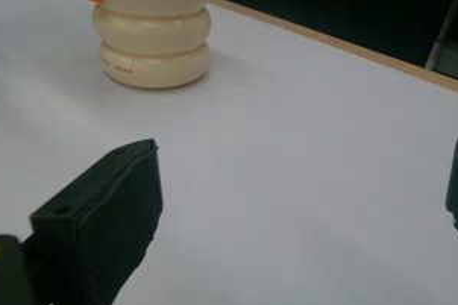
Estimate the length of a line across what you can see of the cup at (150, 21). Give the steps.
True size ≈ 9.7 cm
Opposite edges: (93, 21), (210, 21)
Size in pixels = 210 − 93 = 117 px
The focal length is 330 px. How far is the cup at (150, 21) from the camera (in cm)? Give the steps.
Depth = focal length × true size ÷ size in pixels = 330 × 9.7 ÷ 117 = 27.4 cm
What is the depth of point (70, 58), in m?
0.332
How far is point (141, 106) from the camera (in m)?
0.278
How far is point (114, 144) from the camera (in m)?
0.234
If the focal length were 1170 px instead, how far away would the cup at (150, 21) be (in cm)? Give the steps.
Depth = focal length × true size ÷ size in pixels = 1170 × 9.7 ÷ 117 = 97.0 cm
